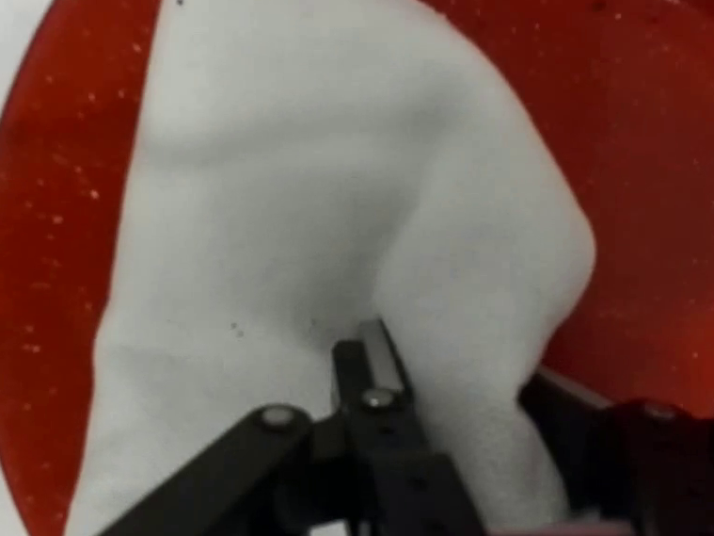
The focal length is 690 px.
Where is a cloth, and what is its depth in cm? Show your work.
Position in the image: (351, 195)
Edge pixels: (117, 255), (572, 307)
Span in the image = √((572 − 117)² + (307 − 255)²) = 458 px
Physical span ≈ 10.4 cm
Depth = focal length × physical span ÷ span in the image = 690 × 10.4 ÷ 458 = 15.7 cm
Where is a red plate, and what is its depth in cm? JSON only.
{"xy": [698, 63], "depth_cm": 18.1}
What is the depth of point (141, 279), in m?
0.163
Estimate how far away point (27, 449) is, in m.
0.171
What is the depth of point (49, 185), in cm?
16.7
